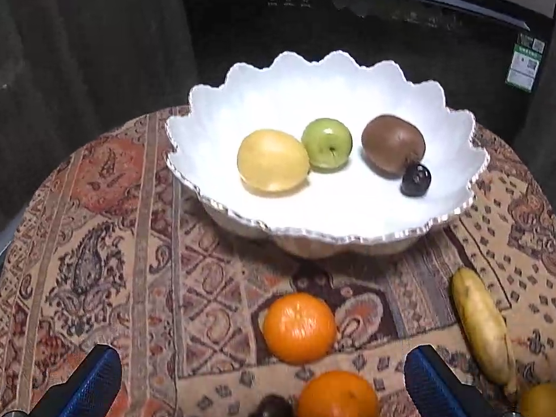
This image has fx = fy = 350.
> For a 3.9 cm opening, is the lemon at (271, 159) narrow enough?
Nope
